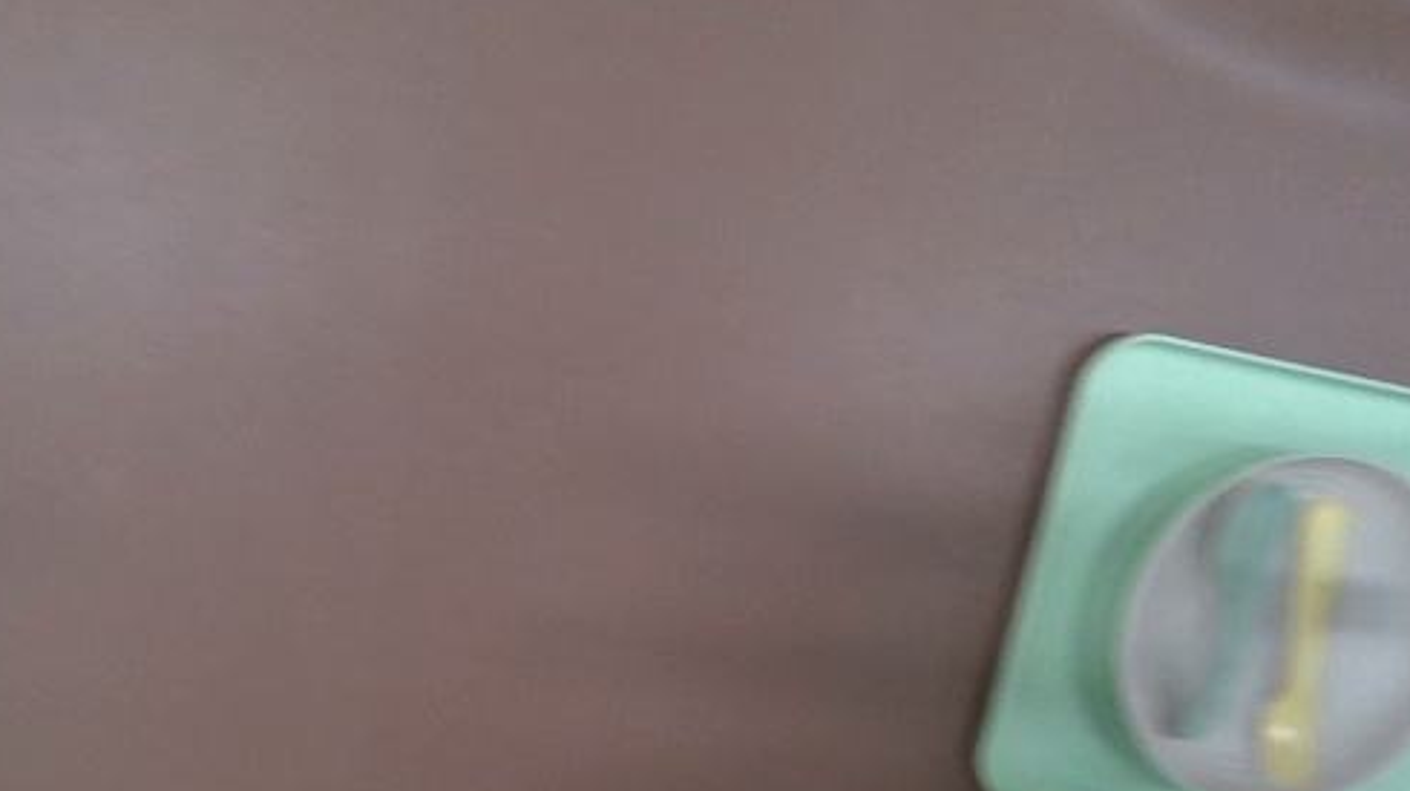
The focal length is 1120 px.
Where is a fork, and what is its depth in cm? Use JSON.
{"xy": [1287, 729], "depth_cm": 60.2}
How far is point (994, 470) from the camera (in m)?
0.587
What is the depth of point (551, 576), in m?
0.576
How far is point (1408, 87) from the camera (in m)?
0.569
